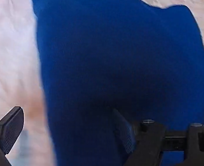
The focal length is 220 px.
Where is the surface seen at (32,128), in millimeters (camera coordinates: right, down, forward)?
(-60, 41, 183)

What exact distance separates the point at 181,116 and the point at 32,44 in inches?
6.99

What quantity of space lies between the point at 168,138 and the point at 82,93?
84mm

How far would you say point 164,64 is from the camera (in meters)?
0.22

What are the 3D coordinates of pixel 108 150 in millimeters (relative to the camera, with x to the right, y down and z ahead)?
(5, 46, 145)

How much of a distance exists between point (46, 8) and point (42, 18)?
0.64 inches

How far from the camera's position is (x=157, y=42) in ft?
0.78

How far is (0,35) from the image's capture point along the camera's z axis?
0.24 m

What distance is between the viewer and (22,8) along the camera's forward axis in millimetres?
278

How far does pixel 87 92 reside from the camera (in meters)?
0.17

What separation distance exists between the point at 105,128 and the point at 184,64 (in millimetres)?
130

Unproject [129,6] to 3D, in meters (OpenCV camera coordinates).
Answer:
(0.037, -0.096, 0.267)

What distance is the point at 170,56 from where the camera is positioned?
0.23m

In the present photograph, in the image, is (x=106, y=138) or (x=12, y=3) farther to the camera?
(x=12, y=3)

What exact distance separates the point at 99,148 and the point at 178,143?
0.204 ft

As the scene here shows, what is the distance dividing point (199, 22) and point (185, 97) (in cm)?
28.0

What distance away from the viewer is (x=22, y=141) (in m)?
0.17

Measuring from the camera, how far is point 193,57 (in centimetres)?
25.0

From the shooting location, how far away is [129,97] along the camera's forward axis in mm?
177
